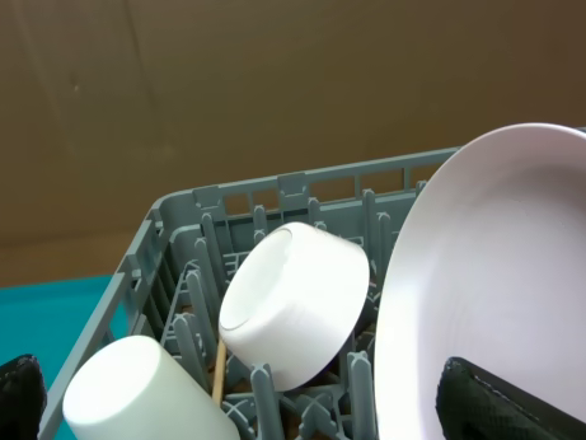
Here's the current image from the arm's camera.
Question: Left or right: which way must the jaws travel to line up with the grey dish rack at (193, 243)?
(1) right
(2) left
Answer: 2

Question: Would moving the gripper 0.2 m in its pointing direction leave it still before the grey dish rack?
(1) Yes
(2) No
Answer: 1

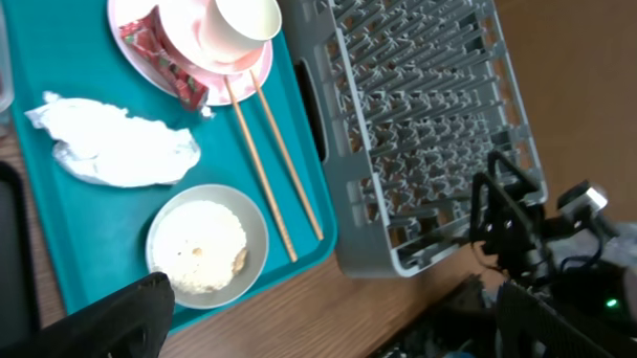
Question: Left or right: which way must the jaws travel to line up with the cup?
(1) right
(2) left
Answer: 2

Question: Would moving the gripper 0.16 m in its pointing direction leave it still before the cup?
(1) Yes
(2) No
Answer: 1

